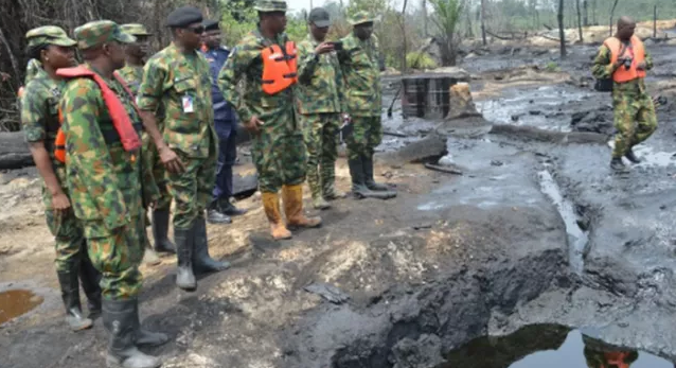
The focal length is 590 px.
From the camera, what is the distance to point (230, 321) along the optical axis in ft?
12.2

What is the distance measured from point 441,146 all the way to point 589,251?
3100mm

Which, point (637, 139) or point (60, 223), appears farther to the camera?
point (637, 139)

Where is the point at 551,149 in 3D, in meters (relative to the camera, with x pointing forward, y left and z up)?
(8.81, -3.23, 0.53)

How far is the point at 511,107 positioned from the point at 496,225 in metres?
8.28

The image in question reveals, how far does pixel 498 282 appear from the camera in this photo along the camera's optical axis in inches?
185

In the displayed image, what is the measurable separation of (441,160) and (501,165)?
903 millimetres

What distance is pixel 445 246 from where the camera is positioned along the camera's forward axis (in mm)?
4799

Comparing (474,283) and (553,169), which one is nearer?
(474,283)

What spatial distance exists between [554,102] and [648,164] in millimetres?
6159

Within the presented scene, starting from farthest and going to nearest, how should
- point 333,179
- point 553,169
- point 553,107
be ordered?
point 553,107 > point 553,169 > point 333,179

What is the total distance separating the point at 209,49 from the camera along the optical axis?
5.84 meters

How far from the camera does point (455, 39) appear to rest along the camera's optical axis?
23.0 m

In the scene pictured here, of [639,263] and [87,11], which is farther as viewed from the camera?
[87,11]

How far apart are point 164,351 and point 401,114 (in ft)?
33.2

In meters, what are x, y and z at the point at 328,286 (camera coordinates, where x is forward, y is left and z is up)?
(4.19, 0.06, -0.73)

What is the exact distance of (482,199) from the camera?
618 centimetres

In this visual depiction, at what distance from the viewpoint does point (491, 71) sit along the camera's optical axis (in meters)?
20.7

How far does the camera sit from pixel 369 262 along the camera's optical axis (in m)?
4.48

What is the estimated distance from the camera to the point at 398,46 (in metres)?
21.2

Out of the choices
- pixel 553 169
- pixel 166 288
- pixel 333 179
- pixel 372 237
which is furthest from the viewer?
pixel 553 169

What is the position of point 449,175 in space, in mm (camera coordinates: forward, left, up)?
(7352, -1406, 107)

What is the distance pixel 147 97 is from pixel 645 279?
397 centimetres
